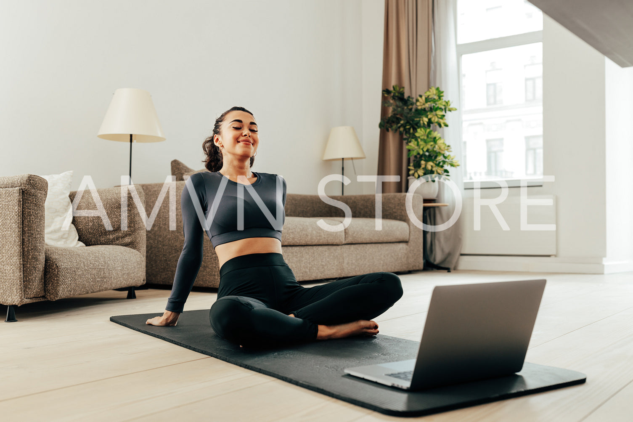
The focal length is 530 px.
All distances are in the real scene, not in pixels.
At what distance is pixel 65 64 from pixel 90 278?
1.64 meters

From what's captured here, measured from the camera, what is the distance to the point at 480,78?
5.00 meters

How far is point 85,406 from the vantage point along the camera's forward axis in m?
1.02

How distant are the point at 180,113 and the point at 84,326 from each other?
2252 millimetres

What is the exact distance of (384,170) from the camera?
17.0 ft

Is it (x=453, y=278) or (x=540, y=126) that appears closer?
(x=453, y=278)

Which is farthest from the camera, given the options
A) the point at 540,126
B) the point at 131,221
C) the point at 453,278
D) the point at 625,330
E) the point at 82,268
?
the point at 540,126

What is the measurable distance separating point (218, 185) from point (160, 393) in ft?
2.70

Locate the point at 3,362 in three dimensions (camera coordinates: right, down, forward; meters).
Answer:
(-0.82, 0.40, 1.40)

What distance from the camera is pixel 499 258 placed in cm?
462

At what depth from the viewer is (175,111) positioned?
3869 mm

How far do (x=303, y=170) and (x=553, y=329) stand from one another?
3.34m

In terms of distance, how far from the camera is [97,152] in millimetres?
3402

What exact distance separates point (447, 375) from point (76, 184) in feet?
9.38

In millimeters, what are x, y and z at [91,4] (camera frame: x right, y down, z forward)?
(-1433, -1318, 3414)

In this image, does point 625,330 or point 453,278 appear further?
point 453,278

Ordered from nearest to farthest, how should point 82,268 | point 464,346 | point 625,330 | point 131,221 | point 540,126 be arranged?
point 464,346 → point 625,330 → point 82,268 → point 131,221 → point 540,126

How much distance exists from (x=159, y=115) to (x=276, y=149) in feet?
3.90

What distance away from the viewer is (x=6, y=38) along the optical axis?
3016 mm

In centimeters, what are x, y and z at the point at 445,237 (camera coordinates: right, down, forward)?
(115, 24, 479)

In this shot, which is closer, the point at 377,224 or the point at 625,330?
the point at 625,330

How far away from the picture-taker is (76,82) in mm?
3328

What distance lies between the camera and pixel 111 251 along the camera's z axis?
8.27 feet
